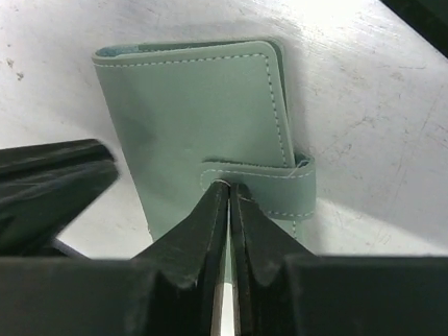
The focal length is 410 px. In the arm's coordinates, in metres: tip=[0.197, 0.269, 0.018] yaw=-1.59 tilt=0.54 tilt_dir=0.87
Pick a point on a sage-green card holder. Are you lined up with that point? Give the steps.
Sage-green card holder: pixel (200, 114)
Spot straight below the gripper: (248, 165)
Gap right in the image ≈ -0.014 m
Gap up in the image ≈ 0.025 m
Image right, in the arm's axes = (cos(yaw), sin(yaw)) = (cos(-1.59), sin(-1.59)) = (-0.019, -1.000)
Image up, in the arm's axes = (-sin(yaw), cos(yaw)) = (1.000, -0.019)
Move = gap right * image right + gap up * image up = -0.014 * (-0.019, -1.000) + 0.025 * (1.000, -0.019) = (0.025, 0.014) m
Goal = tip + move = (0.197, 0.269) + (0.025, 0.014) = (0.222, 0.283) m
Length of the move = sqrt(0.025^2 + 0.014^2) = 0.029 m
Lined up (within 0.02 m)? 0.029 >= 0.02, so no
